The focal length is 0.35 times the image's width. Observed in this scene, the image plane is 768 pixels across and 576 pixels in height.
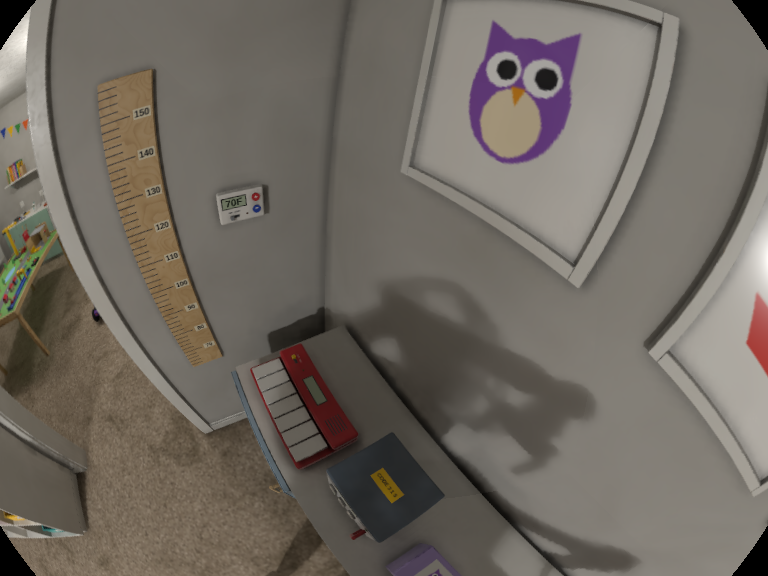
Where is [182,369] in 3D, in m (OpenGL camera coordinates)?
(-0.804, -0.325, -0.845)

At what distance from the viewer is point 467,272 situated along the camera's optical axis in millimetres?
466

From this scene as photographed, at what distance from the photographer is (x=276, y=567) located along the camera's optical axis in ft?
2.337

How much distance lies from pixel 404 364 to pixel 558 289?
0.501m

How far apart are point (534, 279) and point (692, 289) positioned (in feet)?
0.771

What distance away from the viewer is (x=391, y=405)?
2.559 feet

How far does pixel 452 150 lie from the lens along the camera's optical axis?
1.305 feet

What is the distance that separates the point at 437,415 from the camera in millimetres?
680

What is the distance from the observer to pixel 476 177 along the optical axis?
14.99 inches

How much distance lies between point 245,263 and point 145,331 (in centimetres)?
44.2

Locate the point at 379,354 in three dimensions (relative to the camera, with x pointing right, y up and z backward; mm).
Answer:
(-14, -213, -852)

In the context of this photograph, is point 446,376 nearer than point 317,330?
Yes

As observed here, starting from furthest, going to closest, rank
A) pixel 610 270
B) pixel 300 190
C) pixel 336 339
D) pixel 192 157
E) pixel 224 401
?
pixel 224 401, pixel 336 339, pixel 300 190, pixel 192 157, pixel 610 270

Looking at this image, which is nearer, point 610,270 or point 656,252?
point 656,252

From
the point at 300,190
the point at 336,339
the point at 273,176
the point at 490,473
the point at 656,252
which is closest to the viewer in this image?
the point at 656,252

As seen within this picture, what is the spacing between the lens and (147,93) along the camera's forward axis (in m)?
0.317

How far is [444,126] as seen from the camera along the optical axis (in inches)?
15.40

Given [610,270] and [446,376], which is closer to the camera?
[610,270]

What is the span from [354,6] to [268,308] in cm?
102.4

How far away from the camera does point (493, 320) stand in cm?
44.7

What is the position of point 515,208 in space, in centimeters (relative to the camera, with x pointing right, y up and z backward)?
(18.7, 11.3, -34.5)

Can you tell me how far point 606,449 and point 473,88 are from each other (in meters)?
0.618

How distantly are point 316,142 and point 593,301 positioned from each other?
29.48 inches
